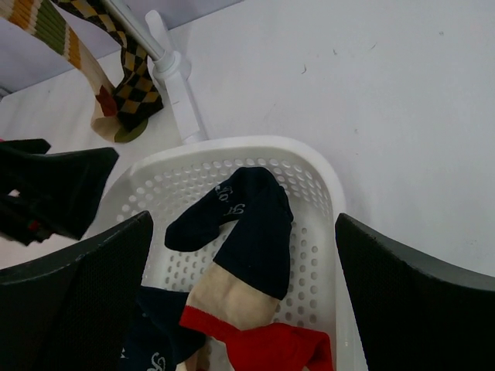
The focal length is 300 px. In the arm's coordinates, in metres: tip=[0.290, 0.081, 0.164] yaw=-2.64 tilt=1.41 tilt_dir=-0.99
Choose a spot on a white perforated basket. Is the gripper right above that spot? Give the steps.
White perforated basket: at (164, 183)
Where the gripper would land: (316, 281)
Error right in the image ≈ -0.134 m
Error up in the image ≈ 0.099 m
Image right, in the arm's axes = (cos(yaw), sin(yaw)) = (cos(-2.64), sin(-2.64)) = (-0.877, -0.481)
Image up, in the arm's axes = (-sin(yaw), cos(yaw)) = (0.481, -0.877)
Move = error right × image right + error up × image up = -0.134 × (-0.877, -0.481) + 0.099 × (0.481, -0.877) = (0.165, -0.022) m
Goal = tip + move = (0.290, 0.081) + (0.165, -0.022) = (0.455, 0.059) m
Distance to move = √(0.165² + (-0.022)²) = 0.166 m
Lined up (within 0.02 m)? 0.166 ≥ 0.02, so no
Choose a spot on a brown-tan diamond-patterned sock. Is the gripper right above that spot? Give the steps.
Brown-tan diamond-patterned sock: at (138, 100)
Where the gripper would land: (316, 281)
Error right in the image ≈ -0.238 m
Error up in the image ≈ 0.285 m
Image right, in the arm's axes = (cos(yaw), sin(yaw)) = (cos(-2.64), sin(-2.64)) = (-0.877, -0.481)
Image up, in the arm's axes = (-sin(yaw), cos(yaw)) = (0.481, -0.877)
Move = error right × image right + error up × image up = -0.238 × (-0.877, -0.481) + 0.285 × (0.481, -0.877) = (0.346, -0.135) m
Goal = tip + move = (0.290, 0.081) + (0.346, -0.135) = (0.636, -0.054) m
Distance to move = √(0.346² + (-0.135)²) = 0.371 m
Lined up (within 0.02 m)? 0.371 ≥ 0.02, so no
